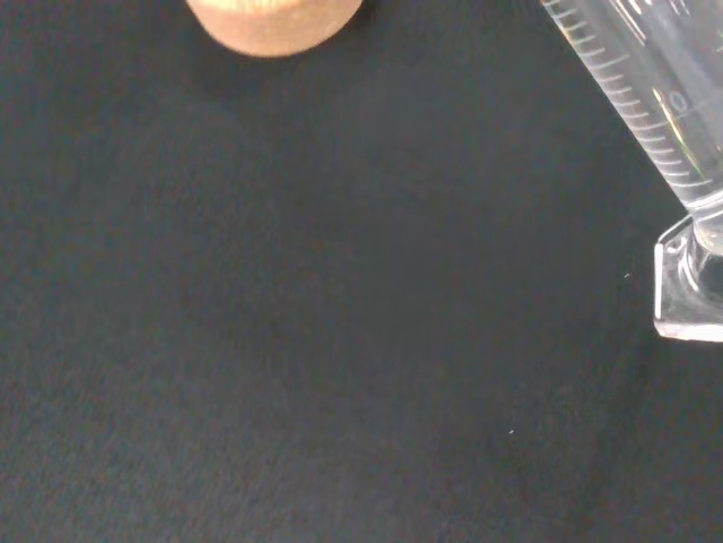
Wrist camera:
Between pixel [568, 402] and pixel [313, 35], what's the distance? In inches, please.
approximately 6.7 in
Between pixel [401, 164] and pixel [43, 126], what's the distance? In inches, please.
approximately 6.0 in
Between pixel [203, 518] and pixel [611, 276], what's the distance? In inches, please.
approximately 6.5 in
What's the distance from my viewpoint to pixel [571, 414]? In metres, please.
approximately 0.231 m
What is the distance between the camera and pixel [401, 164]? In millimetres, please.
approximately 264 mm
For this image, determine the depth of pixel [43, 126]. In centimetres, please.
approximately 29.3 cm
